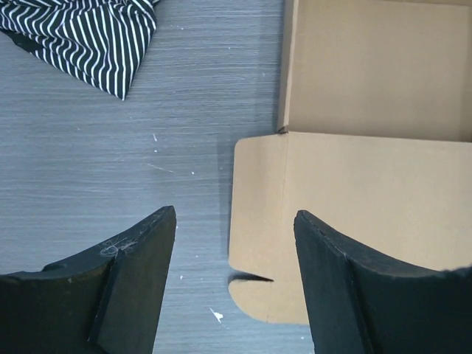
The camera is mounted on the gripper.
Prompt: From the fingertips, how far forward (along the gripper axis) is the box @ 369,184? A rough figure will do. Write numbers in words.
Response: twelve centimetres

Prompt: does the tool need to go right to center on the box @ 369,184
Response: yes

